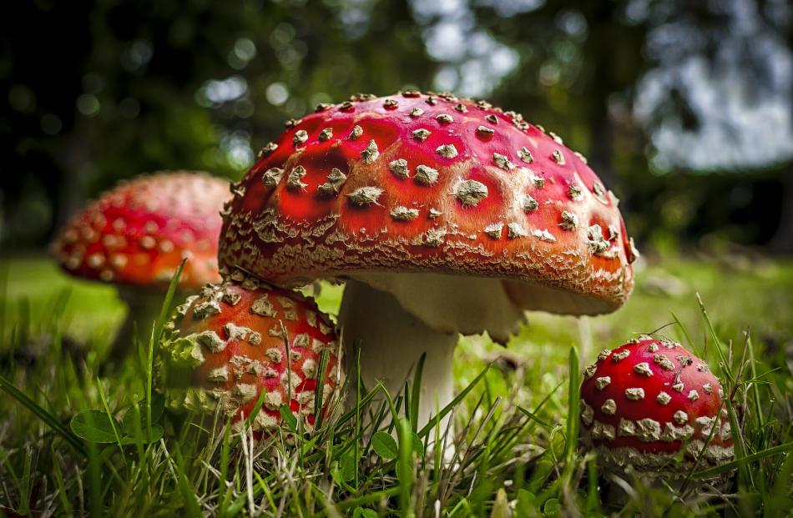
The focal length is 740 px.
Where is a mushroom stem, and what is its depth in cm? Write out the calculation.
Location: (396, 348)
Opposite edges: (344, 289), (447, 424)
Span in the image = √((447 − 344)² + (424 − 289)²) = 170 px
Actual span ≈ 5.4 cm
Depth = focal length × actual span / span in the image = 740 × 5.4 / 170 = 23.5 cm
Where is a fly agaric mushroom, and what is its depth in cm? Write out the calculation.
Location: (429, 228)
Opposite edges: (232, 204), (633, 251)
Span in the image = √((633 − 232)² + (251 − 204)²) = 404 px
Actual span ≈ 10.8 cm
Depth = focal length × actual span / span in the image = 740 × 10.8 / 404 = 19.8 cm
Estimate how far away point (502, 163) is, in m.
0.195
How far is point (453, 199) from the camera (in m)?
0.188
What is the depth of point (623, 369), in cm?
19.2
